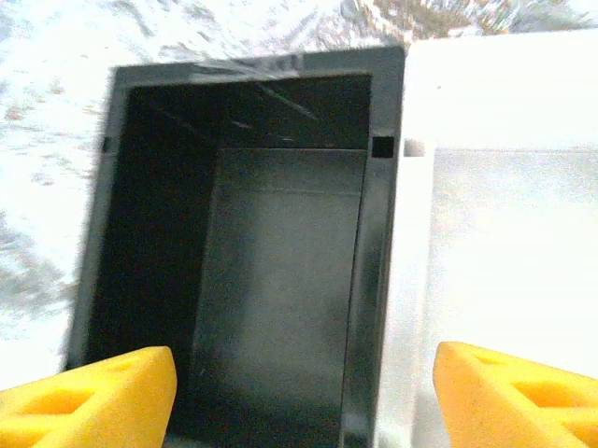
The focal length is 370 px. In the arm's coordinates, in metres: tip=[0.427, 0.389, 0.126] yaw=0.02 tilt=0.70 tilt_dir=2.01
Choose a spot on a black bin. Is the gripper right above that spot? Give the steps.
Black bin: pixel (280, 280)
Spot straight below the gripper: (366, 328)
Error right in the picture ≈ -0.045 m
Error up in the picture ≈ 0.025 m
Picture right, in the arm's axes = (cos(yaw), sin(yaw)) = (cos(0.02), sin(0.02)) = (1.000, 0.020)
Picture up, in the arm's axes = (-sin(yaw), cos(yaw)) = (-0.020, 1.000)
Move = error right * picture right + error up * picture up = -0.045 * (1.000, 0.020) + 0.025 * (-0.020, 1.000) = (-0.045, 0.024) m
Goal = tip + move = (0.427, 0.389) + (-0.045, 0.024) = (0.382, 0.413) m
Length of the move = sqrt((-0.045)^2 + 0.024^2) = 0.051 m
Lined up (within 0.02 m)? 0.051 >= 0.02, so no
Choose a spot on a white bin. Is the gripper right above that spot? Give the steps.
White bin: pixel (505, 233)
Spot straight below the gripper: (366, 328)
Error right in the picture ≈ 0.067 m
Error up in the picture ≈ 0.043 m
Picture right, in the arm's axes = (cos(yaw), sin(yaw)) = (cos(0.02), sin(0.02)) = (1.000, 0.020)
Picture up, in the arm's axes = (-sin(yaw), cos(yaw)) = (-0.020, 1.000)
Move = error right * picture right + error up * picture up = 0.067 * (1.000, 0.020) + 0.043 * (-0.020, 1.000) = (0.066, 0.044) m
Goal = tip + move = (0.427, 0.389) + (0.066, 0.044) = (0.493, 0.433) m
Length of the move = sqrt(0.066^2 + 0.044^2) = 0.079 m
Lined up (within 0.02 m)? 0.079 >= 0.02, so no
